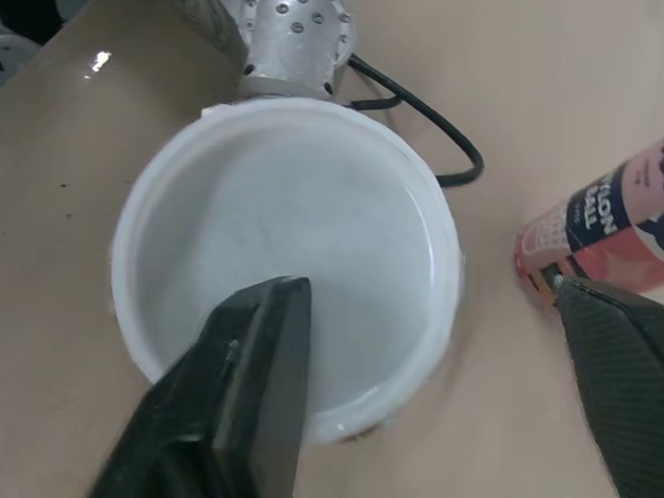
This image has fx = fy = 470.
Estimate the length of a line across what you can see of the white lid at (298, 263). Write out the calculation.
Real span ≈ 6.8 cm
Edge pixels: (127, 200), (453, 321)
Span in the image = √((453 − 127)² + (321 − 200)²) = 348 px
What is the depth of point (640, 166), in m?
0.211
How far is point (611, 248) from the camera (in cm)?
22.8
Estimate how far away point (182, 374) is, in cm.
6.1
